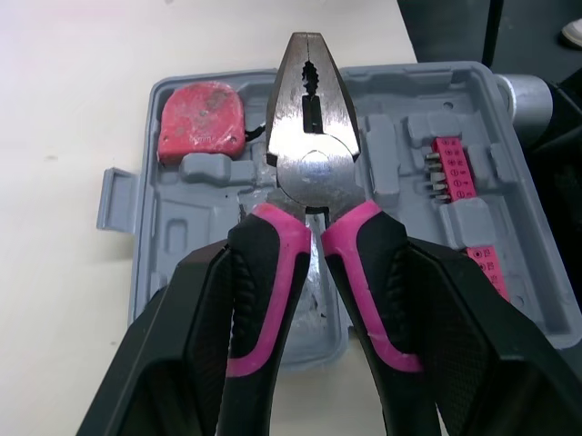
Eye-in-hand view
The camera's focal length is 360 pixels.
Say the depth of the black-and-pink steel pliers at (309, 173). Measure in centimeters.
Around 10.4 centimeters.

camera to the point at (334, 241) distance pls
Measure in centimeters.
Around 9.3 centimeters.

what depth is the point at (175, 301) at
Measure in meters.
Around 0.066 meters.

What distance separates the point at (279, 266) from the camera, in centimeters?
Around 8.9 centimeters.

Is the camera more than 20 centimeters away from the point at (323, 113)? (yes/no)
No.

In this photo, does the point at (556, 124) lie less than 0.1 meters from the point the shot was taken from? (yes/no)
No.

